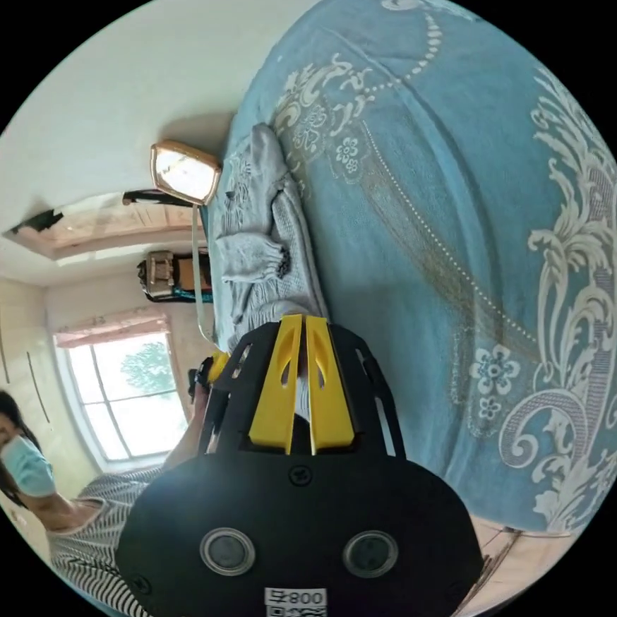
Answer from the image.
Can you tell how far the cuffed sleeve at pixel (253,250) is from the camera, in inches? Around 15.1 inches.
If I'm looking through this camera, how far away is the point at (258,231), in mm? It's 364 millimetres away.
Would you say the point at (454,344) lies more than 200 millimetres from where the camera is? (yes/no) No.
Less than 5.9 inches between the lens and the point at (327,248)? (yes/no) No.
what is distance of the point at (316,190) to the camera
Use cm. Around 24.3 centimetres.
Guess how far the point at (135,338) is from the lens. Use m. Looks like 2.260 metres.
